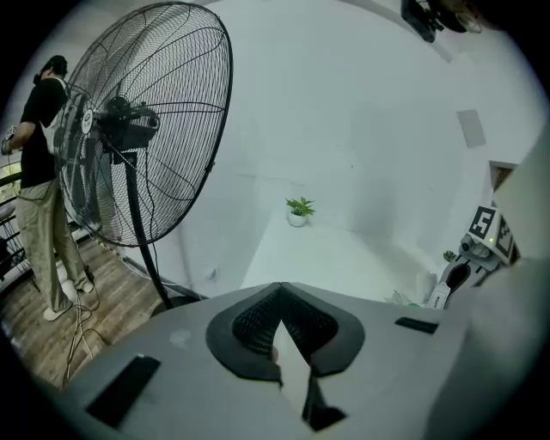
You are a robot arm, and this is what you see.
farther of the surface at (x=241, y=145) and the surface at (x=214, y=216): surface at (x=214, y=216)
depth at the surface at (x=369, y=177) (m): 0.429
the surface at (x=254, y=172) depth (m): 0.464
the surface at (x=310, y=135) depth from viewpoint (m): 0.406
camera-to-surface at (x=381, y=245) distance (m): 0.422
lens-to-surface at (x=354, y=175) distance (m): 0.434
